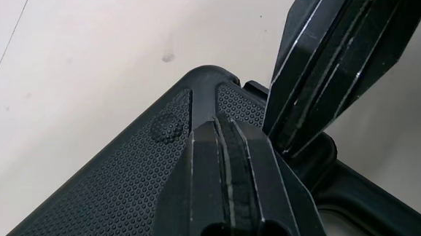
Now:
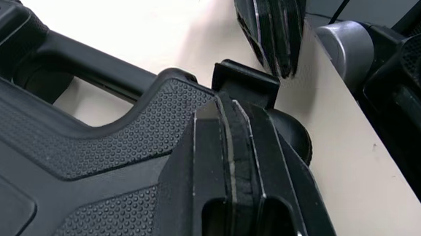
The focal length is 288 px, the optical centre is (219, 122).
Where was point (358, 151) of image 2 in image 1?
out of view
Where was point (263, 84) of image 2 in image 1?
moved
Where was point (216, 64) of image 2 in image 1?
moved
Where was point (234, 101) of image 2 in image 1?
on the gripper
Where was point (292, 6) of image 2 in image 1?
moved
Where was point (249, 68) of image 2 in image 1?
moved
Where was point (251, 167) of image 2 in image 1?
on the gripper
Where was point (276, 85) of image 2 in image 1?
moved
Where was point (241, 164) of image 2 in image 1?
on the gripper
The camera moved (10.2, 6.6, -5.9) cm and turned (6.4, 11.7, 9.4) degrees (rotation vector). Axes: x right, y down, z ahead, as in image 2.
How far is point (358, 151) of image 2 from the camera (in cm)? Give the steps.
In image 1: out of view, so can't triangulate
Depth by eye ≈ 15.0 cm
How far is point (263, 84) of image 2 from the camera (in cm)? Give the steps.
In image 1: it moved, so can't triangulate
Depth by eye ≈ 12.2 cm
